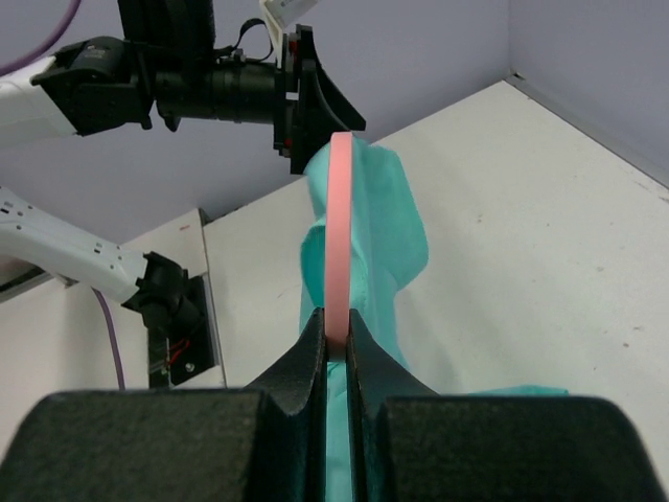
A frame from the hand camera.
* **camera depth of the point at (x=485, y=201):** 67 cm
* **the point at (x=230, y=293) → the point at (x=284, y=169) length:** 31 cm
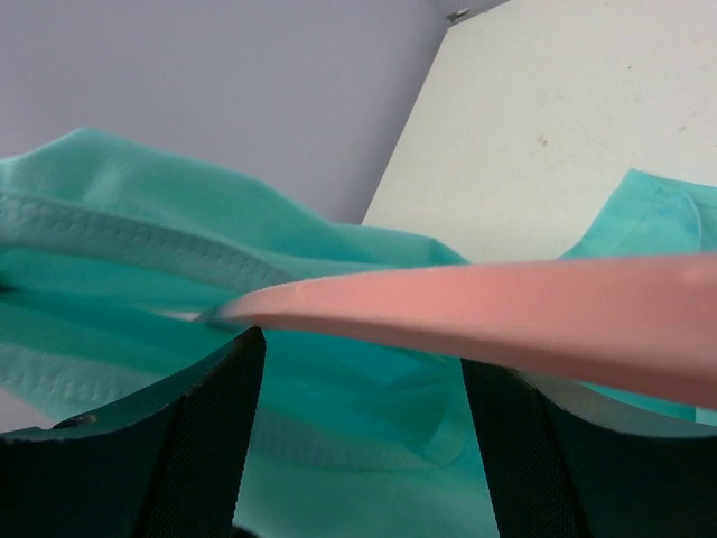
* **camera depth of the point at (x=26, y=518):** 5 cm
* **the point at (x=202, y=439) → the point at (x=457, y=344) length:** 6 cm
